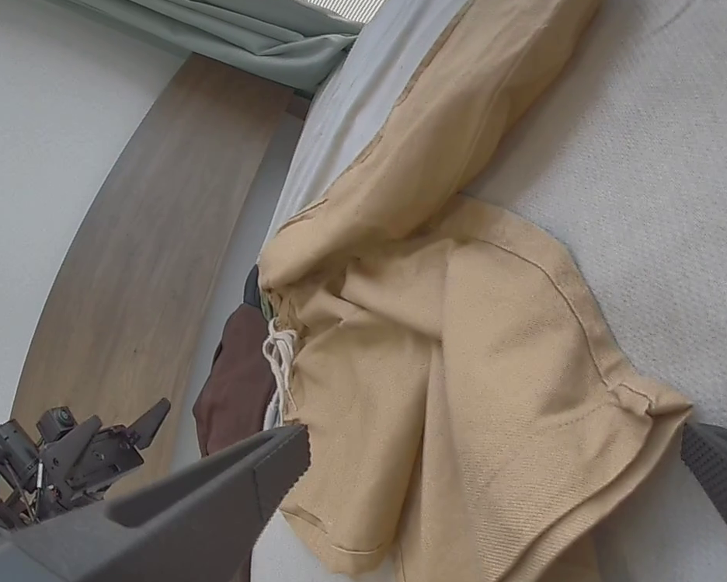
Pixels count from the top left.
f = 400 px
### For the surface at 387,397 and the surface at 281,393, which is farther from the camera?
The surface at 281,393

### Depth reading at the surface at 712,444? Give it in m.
Roughly 0.063 meters

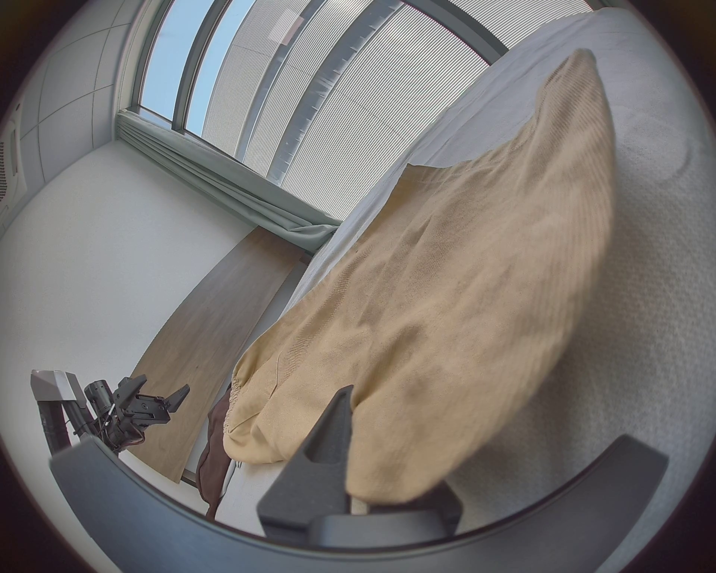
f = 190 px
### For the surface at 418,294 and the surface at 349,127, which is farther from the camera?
The surface at 349,127

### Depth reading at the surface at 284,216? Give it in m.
Roughly 1.144 meters

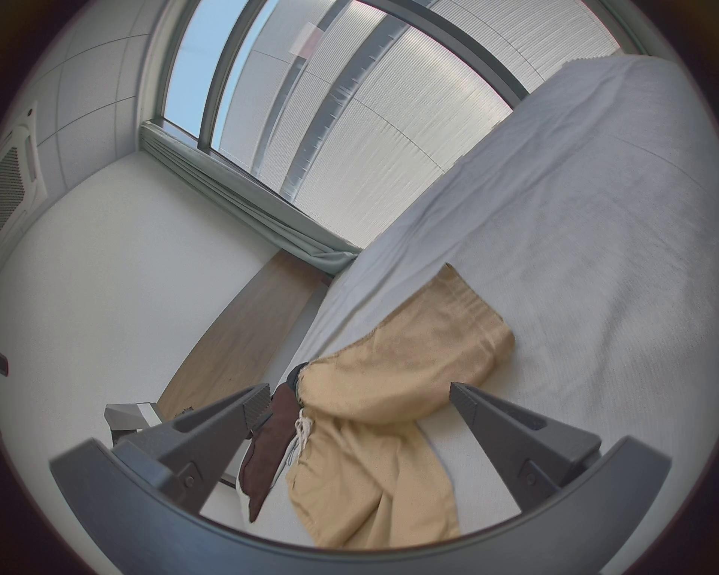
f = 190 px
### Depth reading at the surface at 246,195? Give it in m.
Roughly 1.150 meters

